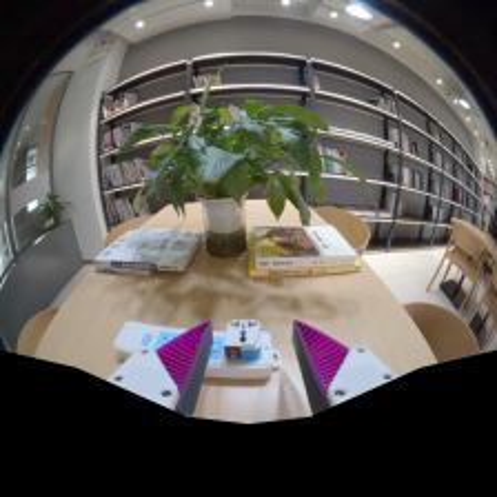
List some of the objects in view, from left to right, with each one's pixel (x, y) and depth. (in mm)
wooden chair: [134, 222]; 763 mm
white power strip: [136, 336]; 196 mm
book: [156, 249]; 403 mm
glass vase: [225, 220]; 397 mm
book: [276, 247]; 380 mm
wooden chair: [353, 229]; 726 mm
book: [356, 267]; 357 mm
book: [391, 171]; 1668 mm
book: [393, 136]; 1421 mm

